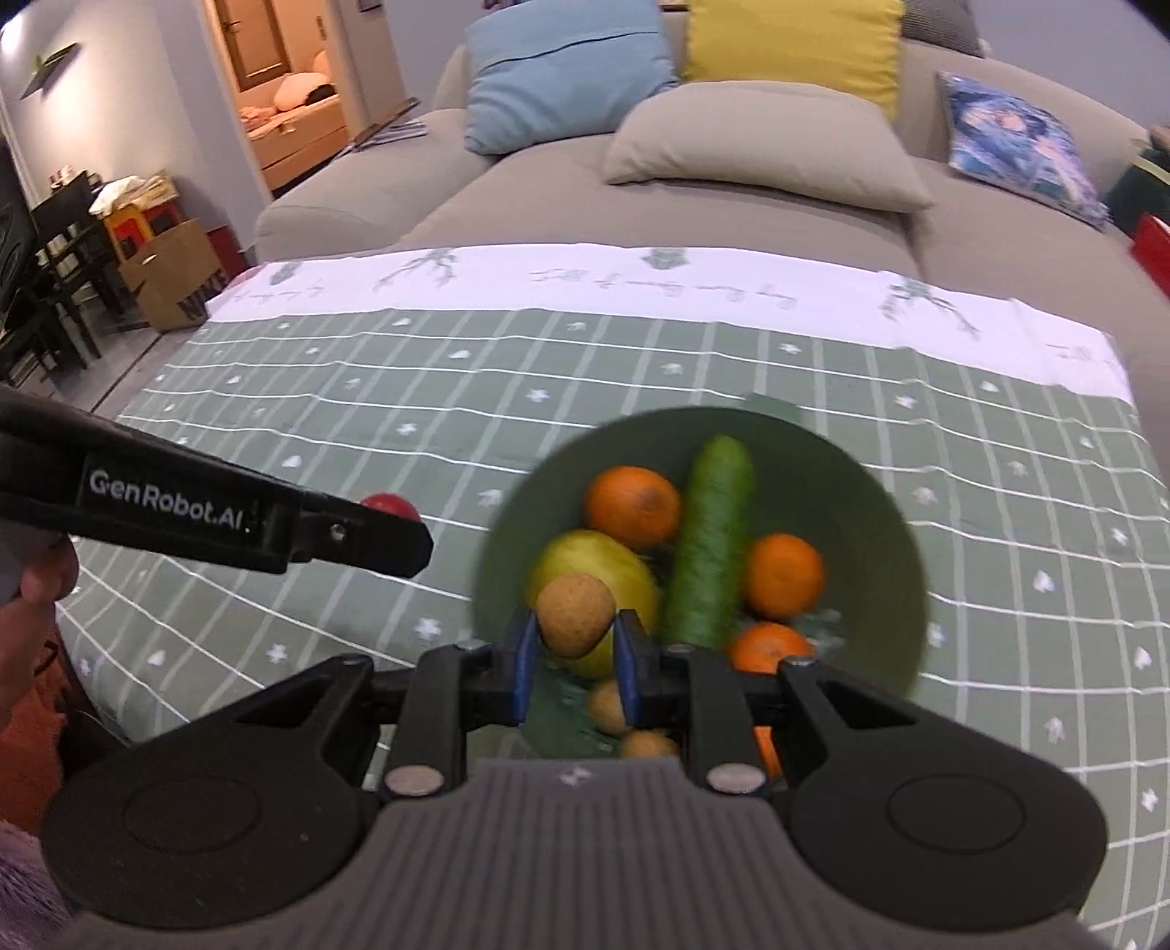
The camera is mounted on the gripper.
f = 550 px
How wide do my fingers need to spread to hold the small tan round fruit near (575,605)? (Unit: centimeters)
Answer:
2.0 cm
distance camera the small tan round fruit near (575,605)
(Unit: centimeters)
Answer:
14.0 cm
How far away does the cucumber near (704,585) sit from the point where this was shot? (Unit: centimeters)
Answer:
24.6 cm
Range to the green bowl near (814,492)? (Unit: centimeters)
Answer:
26.1 cm
